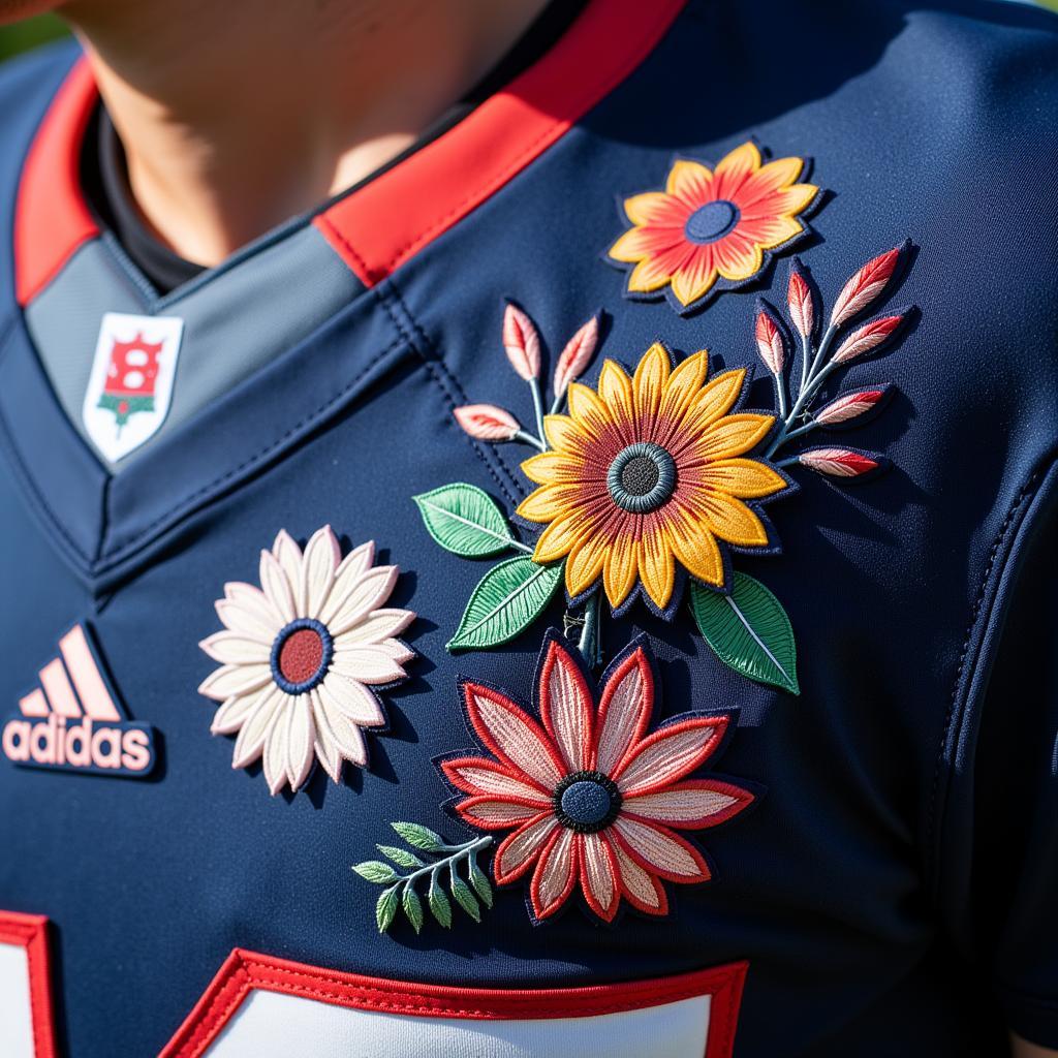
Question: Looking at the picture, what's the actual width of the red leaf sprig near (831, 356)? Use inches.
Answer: About 1.8 in across.

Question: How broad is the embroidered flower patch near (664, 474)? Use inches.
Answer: Maybe 6.3 in.

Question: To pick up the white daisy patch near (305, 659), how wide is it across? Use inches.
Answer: Around 2.7 in across.

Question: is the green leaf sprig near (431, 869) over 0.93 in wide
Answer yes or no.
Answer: Yes.

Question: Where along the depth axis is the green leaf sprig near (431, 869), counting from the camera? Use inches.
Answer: Depth: 25.0 in.

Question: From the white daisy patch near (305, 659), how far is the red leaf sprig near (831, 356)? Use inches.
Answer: Roughly 8.1 in.

